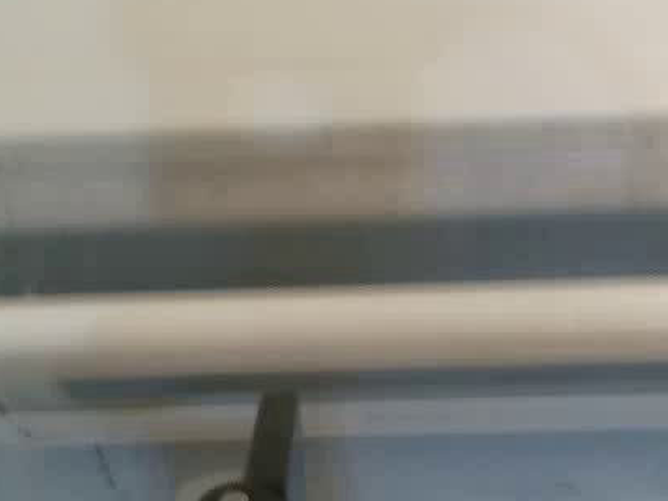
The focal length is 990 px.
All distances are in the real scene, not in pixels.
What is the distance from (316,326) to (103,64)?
0.09 meters

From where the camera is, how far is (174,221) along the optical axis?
27.5 cm

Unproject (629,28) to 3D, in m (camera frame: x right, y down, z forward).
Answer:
(0.074, -0.056, 0.249)

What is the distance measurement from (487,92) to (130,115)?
89mm

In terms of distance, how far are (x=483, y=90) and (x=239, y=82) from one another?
0.06 metres

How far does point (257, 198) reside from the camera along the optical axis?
10.57 inches

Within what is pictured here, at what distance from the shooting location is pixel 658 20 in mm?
249

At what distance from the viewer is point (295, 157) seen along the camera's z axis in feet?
0.83

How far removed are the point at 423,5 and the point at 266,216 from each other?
0.07 metres

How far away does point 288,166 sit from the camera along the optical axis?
25.7cm

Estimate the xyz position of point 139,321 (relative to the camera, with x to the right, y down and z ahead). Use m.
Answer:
(-0.048, 0.018, 0.244)

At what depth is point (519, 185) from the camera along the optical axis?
0.868 feet

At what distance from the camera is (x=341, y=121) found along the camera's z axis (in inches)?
9.67

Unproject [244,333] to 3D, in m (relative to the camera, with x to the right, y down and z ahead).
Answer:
(-0.022, 0.020, 0.242)

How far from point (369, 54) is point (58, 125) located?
8.0 centimetres

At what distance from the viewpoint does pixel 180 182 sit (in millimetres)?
262

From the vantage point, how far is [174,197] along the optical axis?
0.875ft

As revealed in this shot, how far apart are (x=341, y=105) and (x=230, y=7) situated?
0.131 ft
